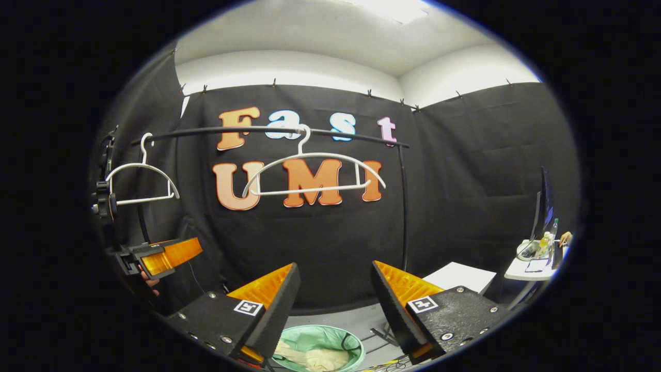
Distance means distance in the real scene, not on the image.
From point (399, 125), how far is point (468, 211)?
They're about 1.082 metres apart.

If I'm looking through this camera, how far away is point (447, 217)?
It's 1.150 metres away.

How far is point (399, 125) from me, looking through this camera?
Maybe 1.384 metres.

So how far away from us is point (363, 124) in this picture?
Looks like 1.229 metres.

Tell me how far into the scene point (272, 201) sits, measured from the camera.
About 0.908 metres from the camera.

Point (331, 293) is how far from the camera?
About 0.993 metres.

